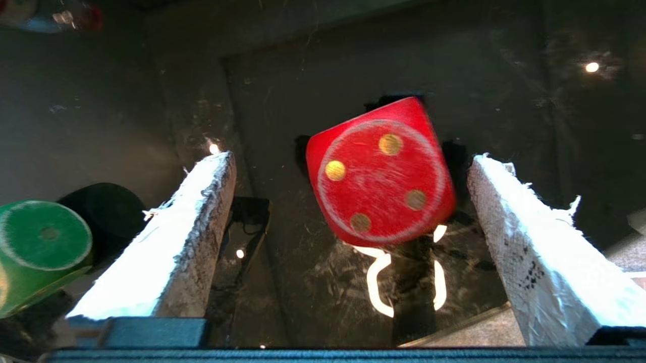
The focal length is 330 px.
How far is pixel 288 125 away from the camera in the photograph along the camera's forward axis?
7.19 inches

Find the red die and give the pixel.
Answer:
(378, 172)

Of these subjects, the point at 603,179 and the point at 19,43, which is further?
the point at 19,43

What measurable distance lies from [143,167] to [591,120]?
0.821ft

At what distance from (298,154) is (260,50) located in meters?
0.060

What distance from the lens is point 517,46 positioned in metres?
0.153

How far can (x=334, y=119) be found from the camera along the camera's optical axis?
177mm

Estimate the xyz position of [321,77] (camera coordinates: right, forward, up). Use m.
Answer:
(-0.001, 0.174, 0.058)

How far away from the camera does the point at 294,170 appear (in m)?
0.183

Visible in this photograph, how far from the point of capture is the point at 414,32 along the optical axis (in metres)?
0.160

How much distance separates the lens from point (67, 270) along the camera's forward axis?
186 millimetres

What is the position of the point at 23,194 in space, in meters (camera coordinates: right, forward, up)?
(-0.209, 0.225, -0.007)

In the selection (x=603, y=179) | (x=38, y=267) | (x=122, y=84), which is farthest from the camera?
(x=122, y=84)

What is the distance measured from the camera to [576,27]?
145 mm

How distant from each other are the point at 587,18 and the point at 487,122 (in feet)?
0.188

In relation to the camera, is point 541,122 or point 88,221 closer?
point 541,122

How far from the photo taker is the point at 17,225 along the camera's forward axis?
0.176 meters

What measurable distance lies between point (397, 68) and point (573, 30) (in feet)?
0.260
